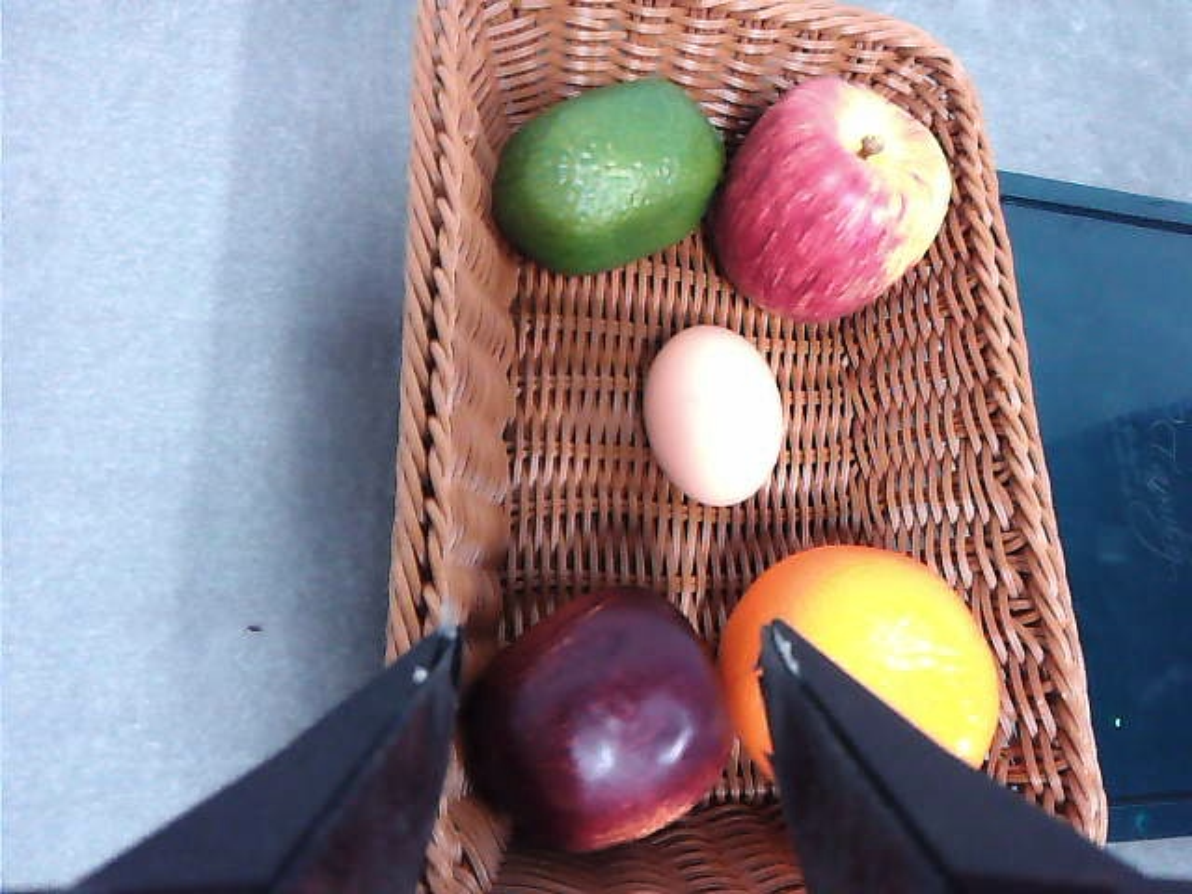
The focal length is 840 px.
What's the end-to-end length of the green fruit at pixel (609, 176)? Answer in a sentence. End to end, the green fruit at pixel (609, 176) spans about 7.5 cm.
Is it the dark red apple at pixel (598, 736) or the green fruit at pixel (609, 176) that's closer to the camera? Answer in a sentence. Comparing how far the dark red apple at pixel (598, 736) and the green fruit at pixel (609, 176) are from the camera, the nearer is the dark red apple.
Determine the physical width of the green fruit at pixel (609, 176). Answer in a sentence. Side to side, the width of the green fruit at pixel (609, 176) is about 5.1 cm.
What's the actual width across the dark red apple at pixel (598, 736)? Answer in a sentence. The physical width of the dark red apple at pixel (598, 736) comes out to 6.4 cm.
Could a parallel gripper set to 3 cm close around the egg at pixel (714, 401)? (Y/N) N
